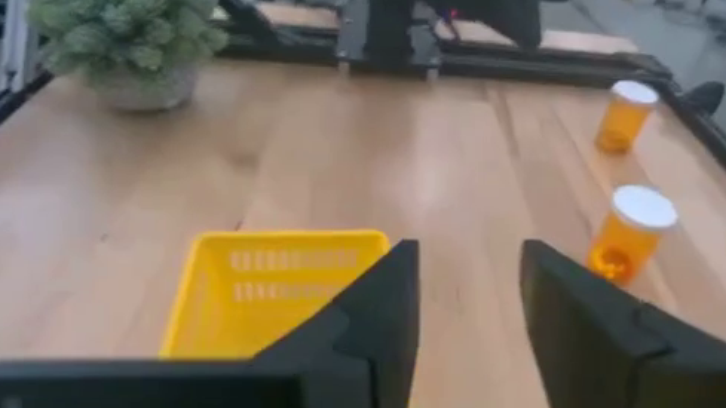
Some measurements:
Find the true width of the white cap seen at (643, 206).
1.8 in
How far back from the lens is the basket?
11.6 in
